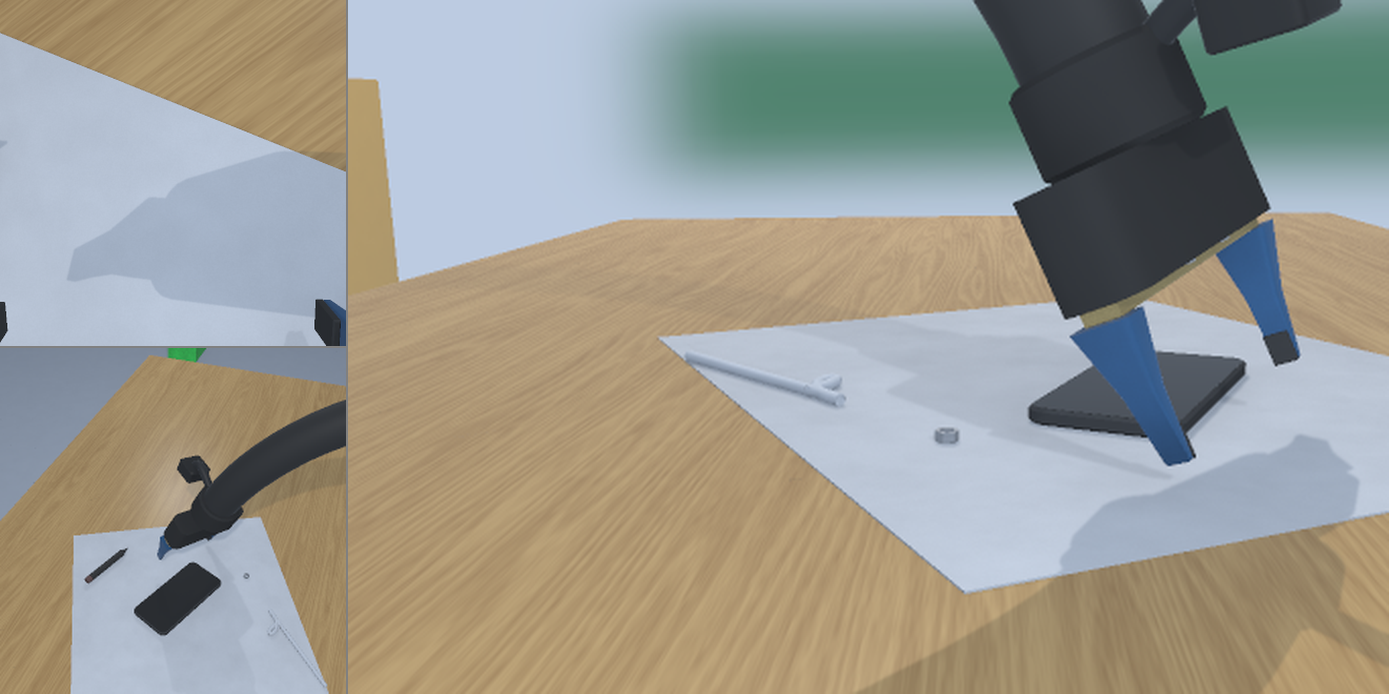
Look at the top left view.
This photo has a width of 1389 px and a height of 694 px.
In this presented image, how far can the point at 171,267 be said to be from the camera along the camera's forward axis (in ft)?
0.543

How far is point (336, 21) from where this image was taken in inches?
7.08

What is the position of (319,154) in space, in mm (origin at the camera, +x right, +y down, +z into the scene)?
(59, -8, 168)

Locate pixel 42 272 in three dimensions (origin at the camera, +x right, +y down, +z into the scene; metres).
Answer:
(-0.058, 0.044, 0.172)

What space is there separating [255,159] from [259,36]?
57 mm

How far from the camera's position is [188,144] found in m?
0.176

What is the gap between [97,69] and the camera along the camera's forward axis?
0.627 ft

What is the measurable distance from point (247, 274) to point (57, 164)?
0.316 feet

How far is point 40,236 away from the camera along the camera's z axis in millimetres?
176

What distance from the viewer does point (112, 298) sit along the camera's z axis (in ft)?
0.544

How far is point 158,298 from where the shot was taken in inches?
6.43

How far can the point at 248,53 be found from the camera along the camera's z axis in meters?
0.182

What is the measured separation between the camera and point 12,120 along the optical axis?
19.1 centimetres

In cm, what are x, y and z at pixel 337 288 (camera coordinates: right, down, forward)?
(6.1, 4.3, 15.6)
